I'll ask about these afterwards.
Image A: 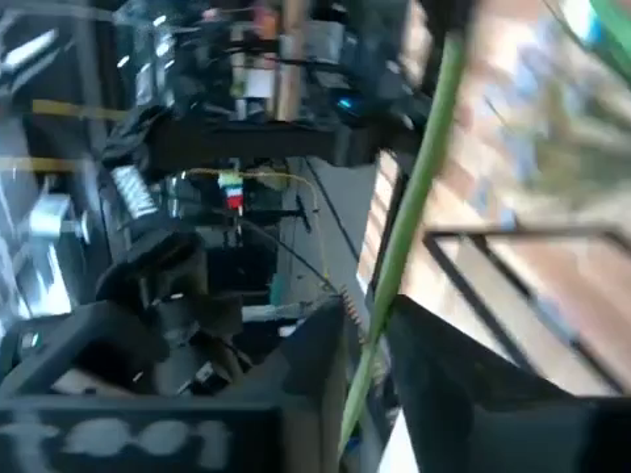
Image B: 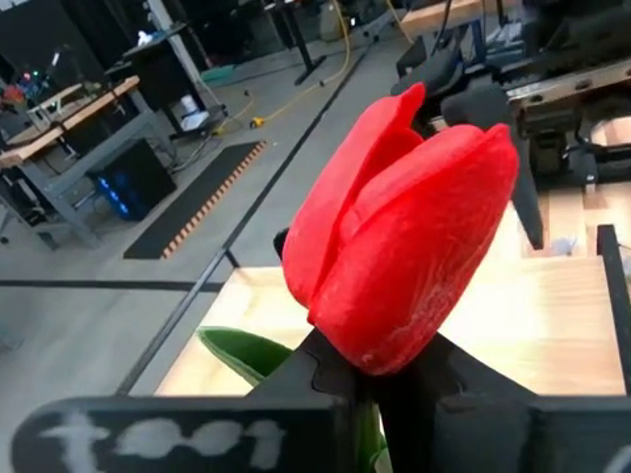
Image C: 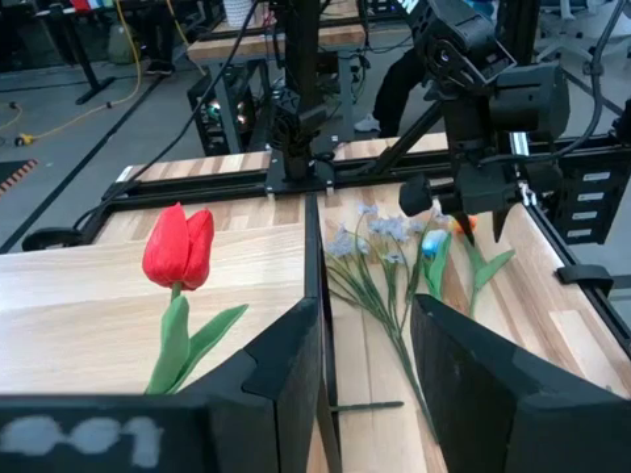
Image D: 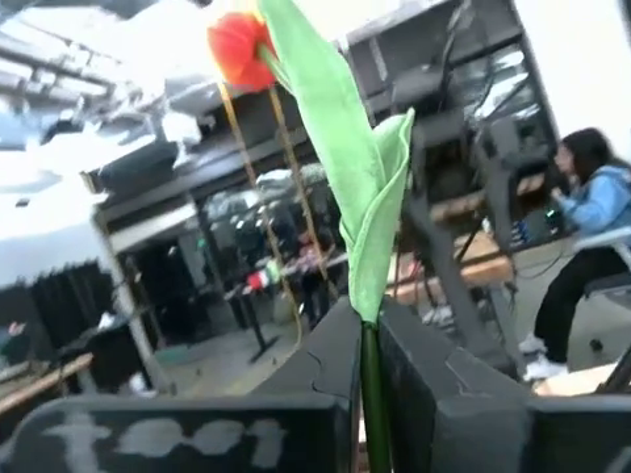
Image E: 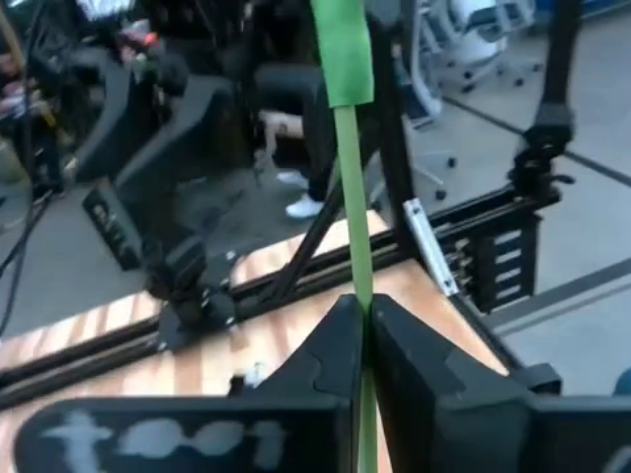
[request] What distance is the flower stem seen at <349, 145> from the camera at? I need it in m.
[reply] 0.1 meters
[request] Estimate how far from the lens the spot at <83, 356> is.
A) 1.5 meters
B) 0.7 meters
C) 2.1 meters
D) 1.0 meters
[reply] B
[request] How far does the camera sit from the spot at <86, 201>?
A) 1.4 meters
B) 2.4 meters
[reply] B
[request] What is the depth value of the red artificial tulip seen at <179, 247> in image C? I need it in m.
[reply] 0.2 meters
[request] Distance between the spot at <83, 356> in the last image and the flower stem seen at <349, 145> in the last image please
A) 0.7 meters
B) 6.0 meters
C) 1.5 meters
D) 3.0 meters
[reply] A
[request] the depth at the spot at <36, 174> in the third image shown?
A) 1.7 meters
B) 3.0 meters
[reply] B
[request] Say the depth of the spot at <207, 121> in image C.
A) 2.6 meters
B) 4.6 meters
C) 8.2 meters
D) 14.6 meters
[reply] A
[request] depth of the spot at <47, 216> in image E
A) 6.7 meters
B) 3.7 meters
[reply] B
